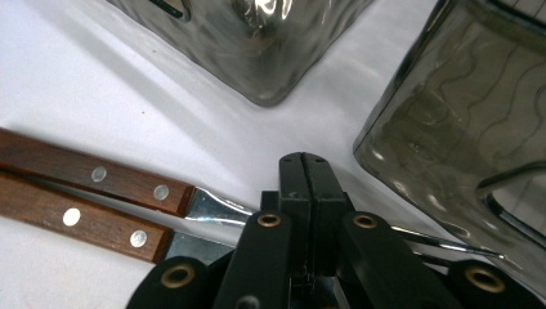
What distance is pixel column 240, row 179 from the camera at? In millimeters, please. roughly 114 mm
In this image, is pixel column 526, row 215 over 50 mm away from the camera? yes
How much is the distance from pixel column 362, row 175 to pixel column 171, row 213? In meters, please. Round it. roughly 0.07 m
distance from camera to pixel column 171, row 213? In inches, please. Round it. roughly 4 in
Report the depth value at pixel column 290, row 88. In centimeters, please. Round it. roughly 12 cm
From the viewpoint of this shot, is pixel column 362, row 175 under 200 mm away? yes
